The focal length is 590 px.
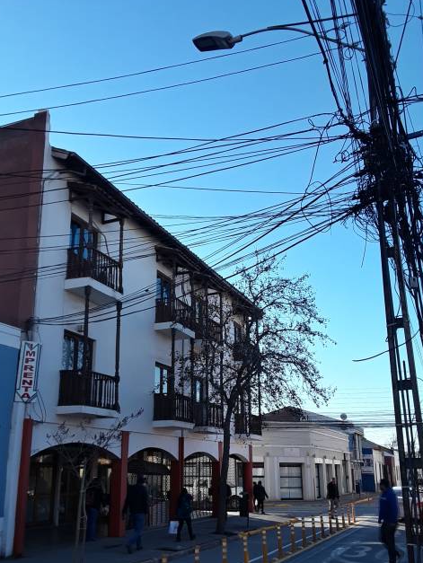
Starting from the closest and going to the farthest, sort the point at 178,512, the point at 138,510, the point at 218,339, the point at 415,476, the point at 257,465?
the point at 415,476 → the point at 138,510 → the point at 178,512 → the point at 218,339 → the point at 257,465

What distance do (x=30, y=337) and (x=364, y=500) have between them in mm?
37258

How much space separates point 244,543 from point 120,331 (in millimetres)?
9341

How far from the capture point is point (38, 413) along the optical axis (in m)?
15.5

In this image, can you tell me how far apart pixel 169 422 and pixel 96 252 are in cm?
691

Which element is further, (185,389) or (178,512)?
(185,389)

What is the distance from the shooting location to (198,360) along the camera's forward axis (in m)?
22.5

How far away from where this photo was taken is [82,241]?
61.4 feet

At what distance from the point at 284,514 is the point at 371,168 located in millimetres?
26094

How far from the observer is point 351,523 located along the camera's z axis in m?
24.3

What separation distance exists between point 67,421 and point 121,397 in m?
3.09

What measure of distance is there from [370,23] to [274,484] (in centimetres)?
4182

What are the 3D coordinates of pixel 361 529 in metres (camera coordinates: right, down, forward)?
(5.71, 9.45, 22.15)

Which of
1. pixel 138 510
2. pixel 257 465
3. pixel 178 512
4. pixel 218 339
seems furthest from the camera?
pixel 257 465

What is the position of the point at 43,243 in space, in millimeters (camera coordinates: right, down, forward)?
(-4713, -1051, 16659)

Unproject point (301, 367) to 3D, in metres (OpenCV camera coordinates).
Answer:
(3.17, 3.05, 20.78)

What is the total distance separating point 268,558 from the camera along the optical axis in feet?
47.0

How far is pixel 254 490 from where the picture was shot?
31011 mm

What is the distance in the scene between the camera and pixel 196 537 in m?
19.0

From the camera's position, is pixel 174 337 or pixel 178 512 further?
pixel 174 337

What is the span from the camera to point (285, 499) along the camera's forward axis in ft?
144

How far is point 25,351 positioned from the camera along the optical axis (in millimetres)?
15150

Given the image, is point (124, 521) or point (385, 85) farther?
point (124, 521)
